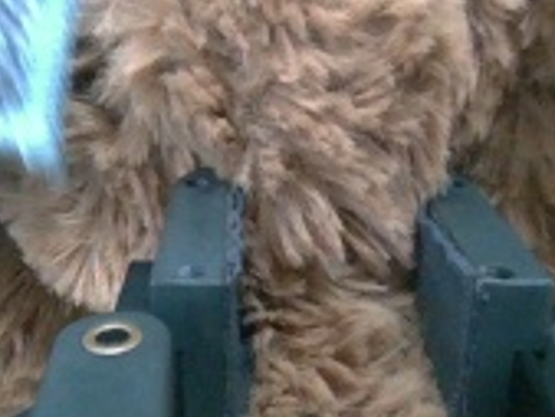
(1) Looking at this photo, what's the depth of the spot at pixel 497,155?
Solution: 0.100 m
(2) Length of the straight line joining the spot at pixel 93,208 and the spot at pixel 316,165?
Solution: 0.032 m
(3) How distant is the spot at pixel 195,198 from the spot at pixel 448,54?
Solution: 0.035 m
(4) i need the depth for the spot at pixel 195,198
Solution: 0.086 m
